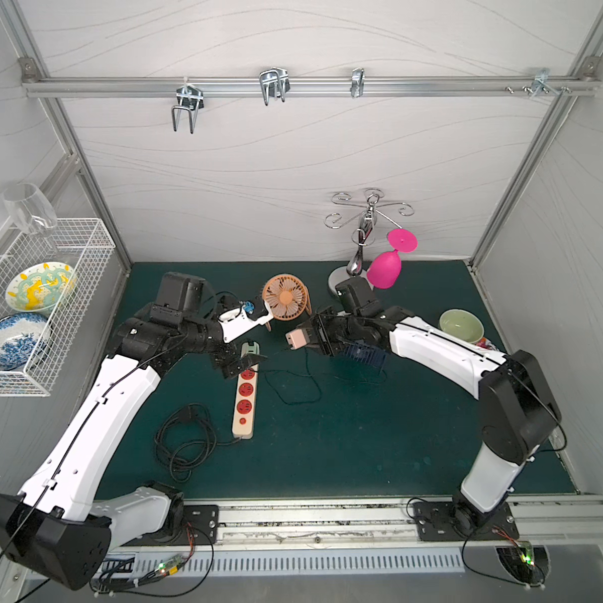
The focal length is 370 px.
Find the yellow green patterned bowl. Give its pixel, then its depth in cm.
(42, 288), 72.5 cm
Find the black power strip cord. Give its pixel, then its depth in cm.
(198, 440), 84.0 cm
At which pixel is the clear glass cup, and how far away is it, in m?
(23, 200), 0.647 m
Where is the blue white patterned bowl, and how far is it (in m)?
(12, 341), 0.645 m
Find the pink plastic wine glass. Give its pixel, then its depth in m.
(384, 270), 0.999 m
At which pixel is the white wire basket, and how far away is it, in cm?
(13, 324), 64.1 cm
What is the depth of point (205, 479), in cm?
81.0
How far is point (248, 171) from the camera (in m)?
1.004
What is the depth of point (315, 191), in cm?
105.8
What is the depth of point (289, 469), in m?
0.825
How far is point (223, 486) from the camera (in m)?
0.801
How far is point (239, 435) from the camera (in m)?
0.855
